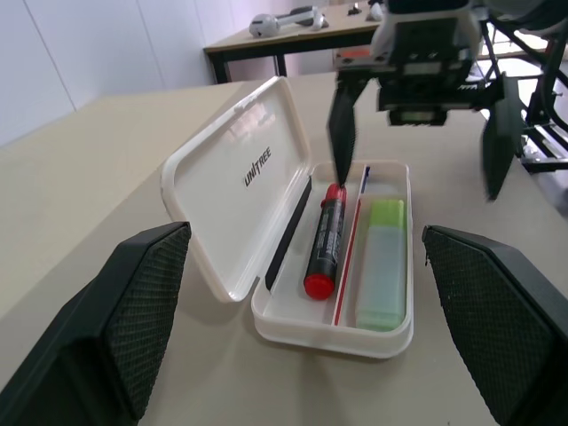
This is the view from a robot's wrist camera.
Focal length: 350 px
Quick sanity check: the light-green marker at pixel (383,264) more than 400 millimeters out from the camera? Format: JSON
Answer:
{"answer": false}
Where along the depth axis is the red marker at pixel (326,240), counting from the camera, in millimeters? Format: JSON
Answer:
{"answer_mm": 229}
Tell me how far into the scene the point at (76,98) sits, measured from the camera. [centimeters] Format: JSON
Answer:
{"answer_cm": 76.8}
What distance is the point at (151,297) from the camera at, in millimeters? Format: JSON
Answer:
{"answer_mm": 74}
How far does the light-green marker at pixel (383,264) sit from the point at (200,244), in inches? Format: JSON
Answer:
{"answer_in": 4.3}
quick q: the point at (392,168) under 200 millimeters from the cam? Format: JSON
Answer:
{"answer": false}
